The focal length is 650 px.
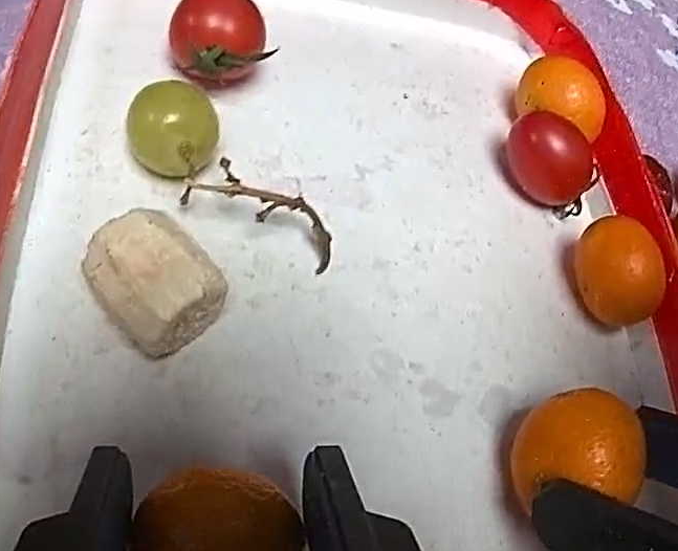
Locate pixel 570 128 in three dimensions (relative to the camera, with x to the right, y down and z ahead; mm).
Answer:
(80, -49, 205)

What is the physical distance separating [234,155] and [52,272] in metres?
0.066

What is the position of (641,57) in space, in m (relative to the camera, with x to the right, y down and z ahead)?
(0.165, -0.114, 0.302)

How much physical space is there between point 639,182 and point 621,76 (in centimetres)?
10.7

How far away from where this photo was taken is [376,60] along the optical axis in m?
0.235

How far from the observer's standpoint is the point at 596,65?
0.242 metres

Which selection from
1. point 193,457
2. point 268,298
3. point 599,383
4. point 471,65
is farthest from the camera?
point 471,65

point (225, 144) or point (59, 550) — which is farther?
point (225, 144)

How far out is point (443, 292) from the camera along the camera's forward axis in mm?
188

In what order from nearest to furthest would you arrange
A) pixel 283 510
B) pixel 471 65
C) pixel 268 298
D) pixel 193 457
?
1. pixel 283 510
2. pixel 193 457
3. pixel 268 298
4. pixel 471 65

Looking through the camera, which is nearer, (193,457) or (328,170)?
(193,457)

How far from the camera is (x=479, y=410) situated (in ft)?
0.565

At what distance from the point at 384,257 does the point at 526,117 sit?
0.072 m

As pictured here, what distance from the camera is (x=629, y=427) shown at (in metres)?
0.144

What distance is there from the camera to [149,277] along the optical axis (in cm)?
13.7

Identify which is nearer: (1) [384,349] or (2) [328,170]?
(1) [384,349]

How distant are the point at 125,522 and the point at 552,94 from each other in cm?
19.6

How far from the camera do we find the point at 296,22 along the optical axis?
23.4cm

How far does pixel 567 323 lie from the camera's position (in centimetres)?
19.8

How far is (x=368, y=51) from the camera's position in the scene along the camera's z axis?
0.776 feet

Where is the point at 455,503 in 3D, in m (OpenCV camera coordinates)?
(0.031, 0.057, 0.157)

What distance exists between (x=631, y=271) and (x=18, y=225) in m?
0.176

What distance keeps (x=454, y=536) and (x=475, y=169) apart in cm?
12.3
